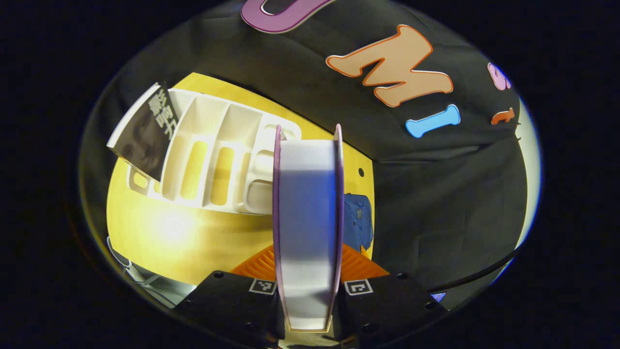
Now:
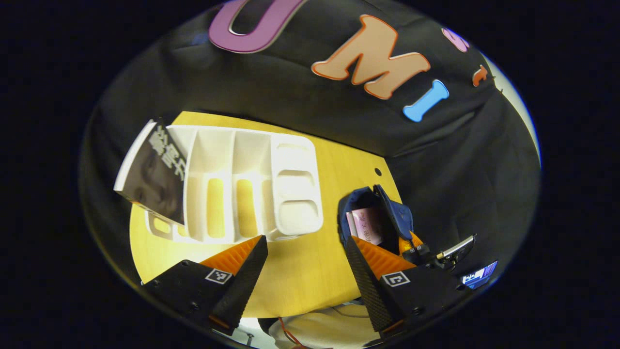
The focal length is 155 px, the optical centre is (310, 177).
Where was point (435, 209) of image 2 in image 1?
[404, 224]
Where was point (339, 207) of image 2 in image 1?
hidden
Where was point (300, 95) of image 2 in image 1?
[308, 81]
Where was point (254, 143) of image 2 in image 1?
[245, 117]
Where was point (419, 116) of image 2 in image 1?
[420, 133]
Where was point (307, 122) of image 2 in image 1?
[307, 108]
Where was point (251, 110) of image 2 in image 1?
[257, 84]
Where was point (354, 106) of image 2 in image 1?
[357, 105]
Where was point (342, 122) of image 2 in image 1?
[341, 117]
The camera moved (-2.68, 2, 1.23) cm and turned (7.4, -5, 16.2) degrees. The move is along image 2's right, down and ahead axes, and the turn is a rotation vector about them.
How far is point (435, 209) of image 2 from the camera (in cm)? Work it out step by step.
In image 1: (404, 224)
Lens distortion: too large to triangulate
Depth ~ 77.9 cm
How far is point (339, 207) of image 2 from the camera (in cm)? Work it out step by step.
In image 1: hidden, so can't triangulate
Depth ~ 55.1 cm
